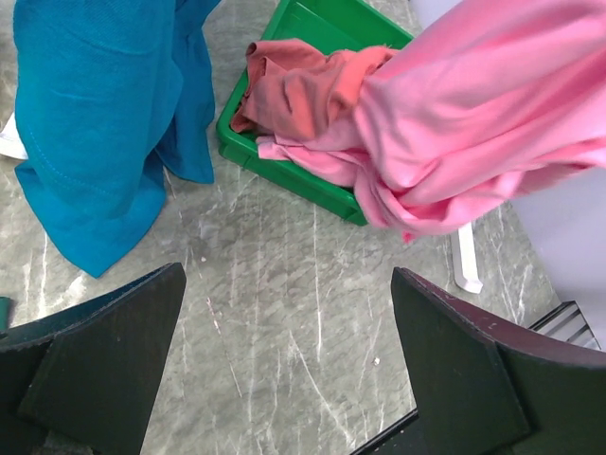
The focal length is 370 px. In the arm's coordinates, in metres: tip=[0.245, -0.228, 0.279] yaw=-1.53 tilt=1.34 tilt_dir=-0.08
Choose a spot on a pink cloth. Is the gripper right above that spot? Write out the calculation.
Pink cloth: pixel (483, 114)
Spot straight below the gripper: (175, 345)
Gap right in the picture: about 0.148 m
Gap up in the picture: about 0.139 m
Picture right, in the arm's axes = (cos(yaw), sin(yaw)) = (cos(-1.53), sin(-1.53)) = (0.041, -0.999)
Picture up, in the arm's axes = (-sin(yaw), cos(yaw)) = (0.999, 0.041)
Move = gap right * picture right + gap up * picture up = 0.148 * (0.041, -0.999) + 0.139 * (0.999, 0.041) = (0.145, -0.142) m
New position = tip + move = (0.245, -0.228) + (0.145, -0.142) = (0.390, -0.370) m
Distance to move = sqrt(0.145^2 + (-0.142)^2) = 0.203 m
Lined up (within 0.02 m)? 0.203 >= 0.02, so no
